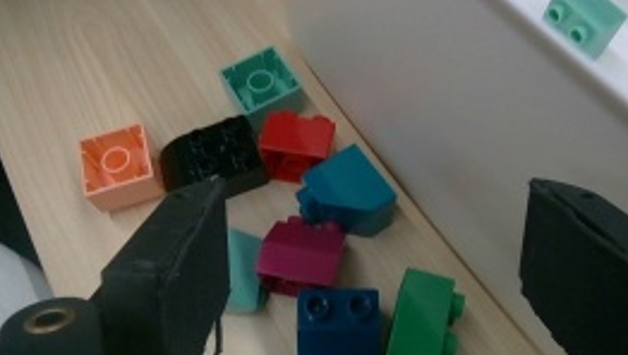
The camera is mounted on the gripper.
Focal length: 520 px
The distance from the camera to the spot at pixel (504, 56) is 12.2 cm.
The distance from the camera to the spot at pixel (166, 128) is 27.8 cm.
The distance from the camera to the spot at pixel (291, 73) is 25.8 cm.
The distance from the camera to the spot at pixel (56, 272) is 24.4 cm.
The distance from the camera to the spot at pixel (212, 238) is 8.8 cm.
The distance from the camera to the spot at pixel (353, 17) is 19.2 cm.
